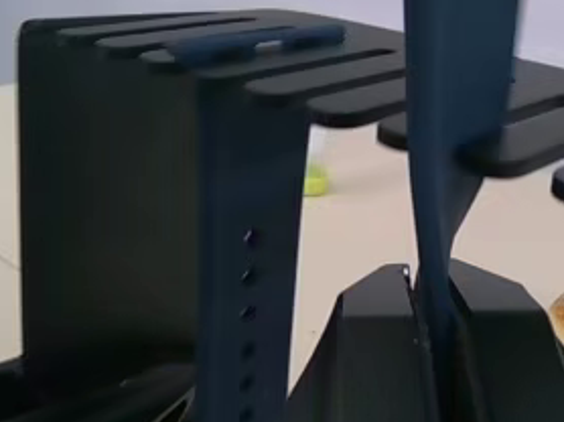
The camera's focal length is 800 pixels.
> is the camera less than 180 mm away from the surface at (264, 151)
yes
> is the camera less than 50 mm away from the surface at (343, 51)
no
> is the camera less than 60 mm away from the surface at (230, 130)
no
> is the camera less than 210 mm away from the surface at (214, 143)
yes
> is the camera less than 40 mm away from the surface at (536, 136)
no
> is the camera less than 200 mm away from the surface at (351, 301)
yes
